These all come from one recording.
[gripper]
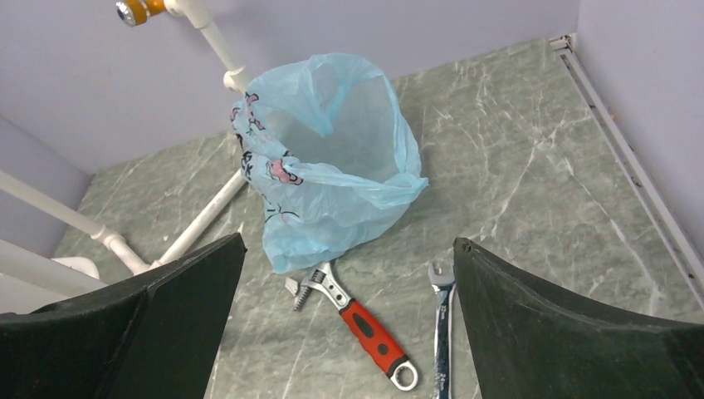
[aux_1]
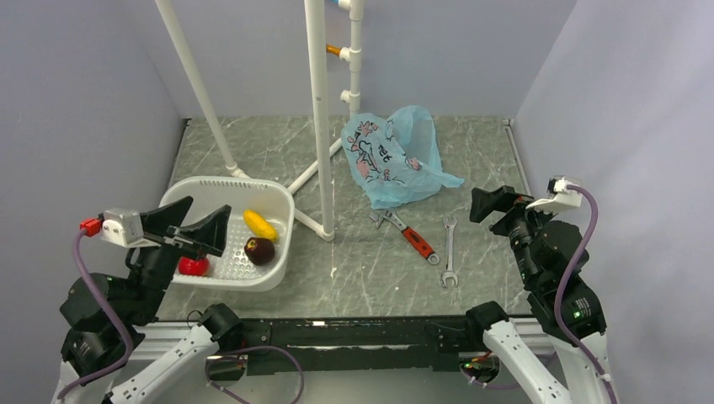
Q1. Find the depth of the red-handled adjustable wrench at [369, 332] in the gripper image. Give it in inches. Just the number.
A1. 18.0

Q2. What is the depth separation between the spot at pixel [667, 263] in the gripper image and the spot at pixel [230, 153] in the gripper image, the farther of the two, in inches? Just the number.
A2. 15.1

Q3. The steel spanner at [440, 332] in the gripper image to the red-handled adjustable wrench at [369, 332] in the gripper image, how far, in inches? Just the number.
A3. 3.5

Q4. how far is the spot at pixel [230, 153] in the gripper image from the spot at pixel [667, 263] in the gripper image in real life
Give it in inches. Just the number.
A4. 29.8

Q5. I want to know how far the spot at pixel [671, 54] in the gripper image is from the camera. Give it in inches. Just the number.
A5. 16.1

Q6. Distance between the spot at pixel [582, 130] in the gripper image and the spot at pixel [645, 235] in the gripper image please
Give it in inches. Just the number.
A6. 7.0

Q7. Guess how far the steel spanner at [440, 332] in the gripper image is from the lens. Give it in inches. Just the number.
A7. 17.2

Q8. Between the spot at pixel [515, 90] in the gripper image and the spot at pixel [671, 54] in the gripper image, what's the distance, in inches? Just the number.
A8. 8.9

